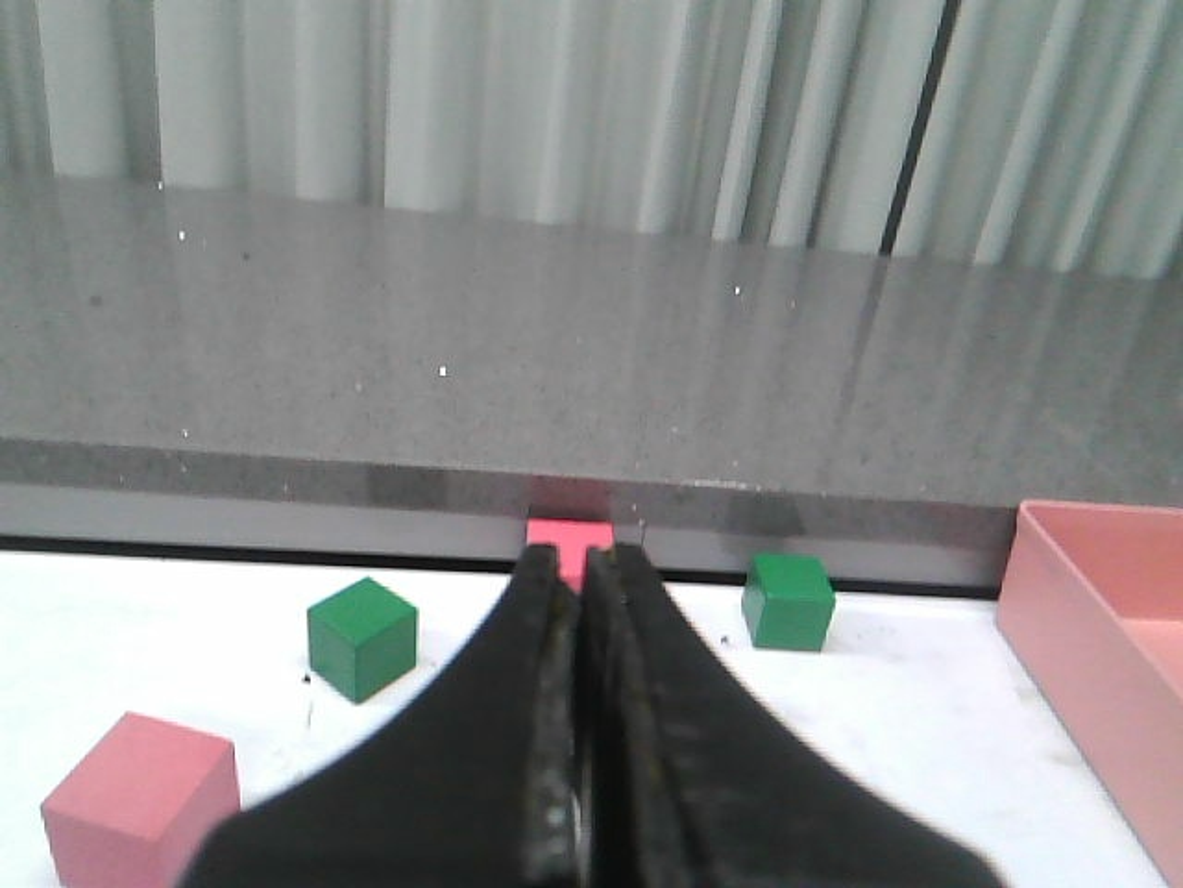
the green cube at x=363, y=629 width across	7 centimeters
